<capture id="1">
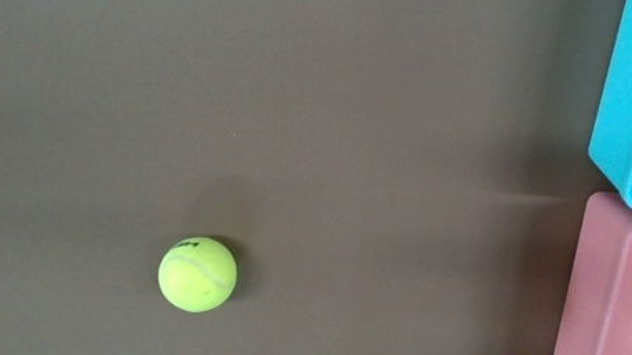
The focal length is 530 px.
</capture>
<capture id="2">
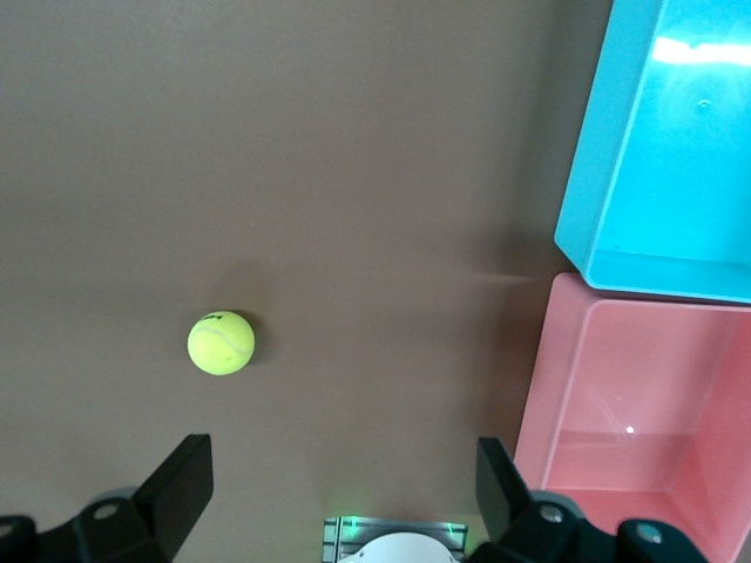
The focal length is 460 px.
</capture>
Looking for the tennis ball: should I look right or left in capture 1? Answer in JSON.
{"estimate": "left"}
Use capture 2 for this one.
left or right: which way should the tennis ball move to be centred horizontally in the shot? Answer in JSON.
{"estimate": "right"}
